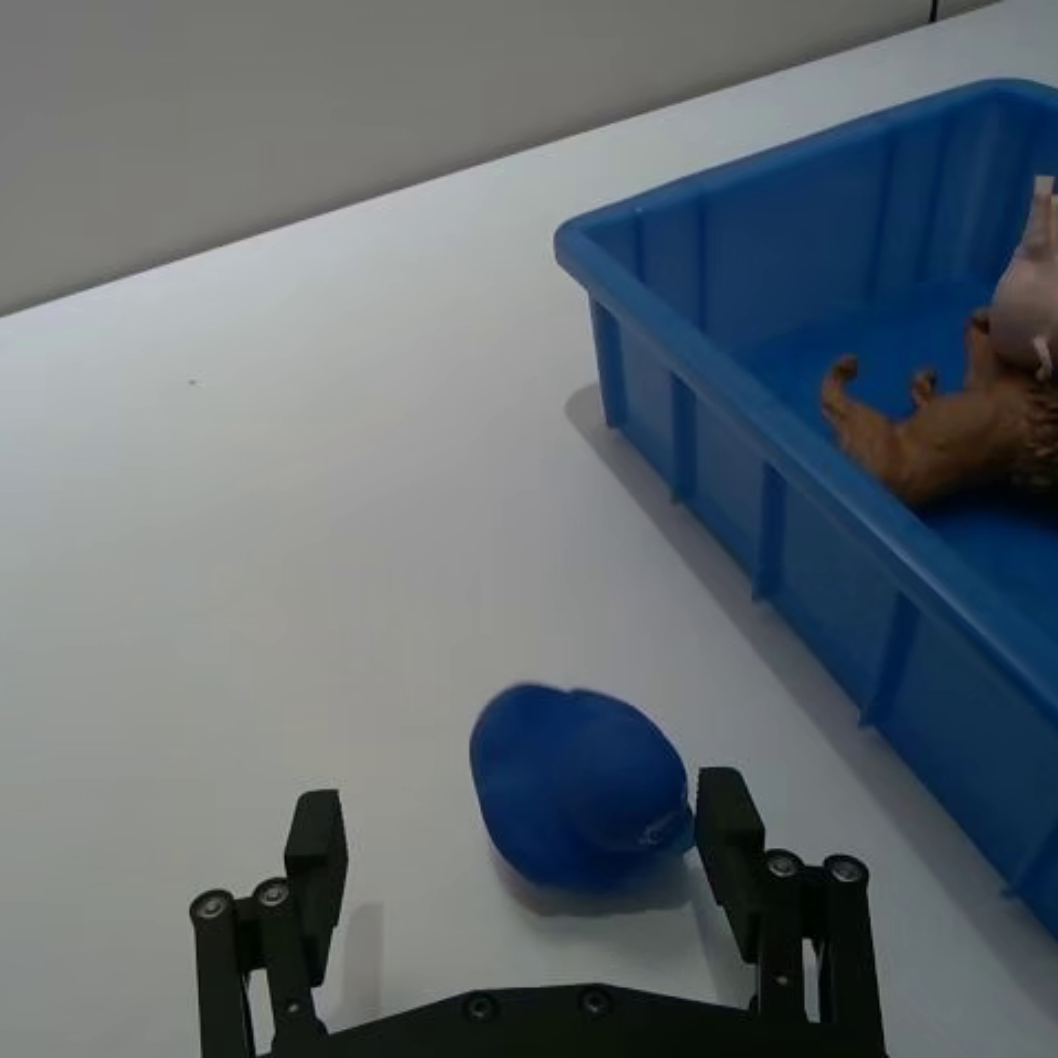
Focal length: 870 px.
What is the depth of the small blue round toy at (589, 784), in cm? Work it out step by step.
Actual size ≈ 4.4 cm
Edge pixels: (480, 798), (683, 773)
Size in pixels = √((683 − 480)² + (798 − 773)²) = 205 px
Depth = focal length × actual size ÷ size in pixels = 870 × 4.4 ÷ 205 = 18.7 cm
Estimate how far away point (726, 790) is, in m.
0.168
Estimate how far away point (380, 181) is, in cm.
48.8
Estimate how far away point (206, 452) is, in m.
0.323
